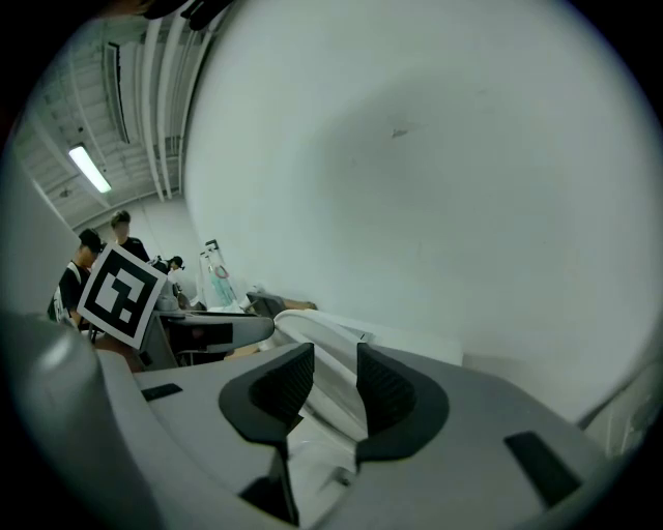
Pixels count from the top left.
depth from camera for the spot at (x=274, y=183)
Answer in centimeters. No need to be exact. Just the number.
48
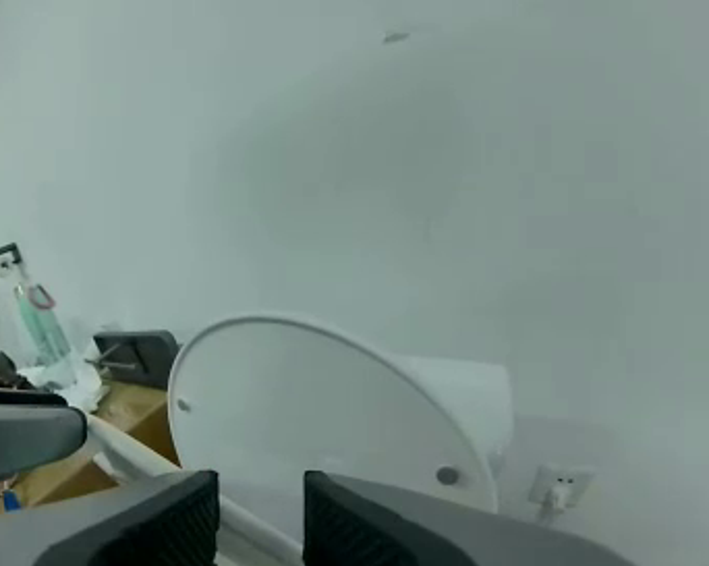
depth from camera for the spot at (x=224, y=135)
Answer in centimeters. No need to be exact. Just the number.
43
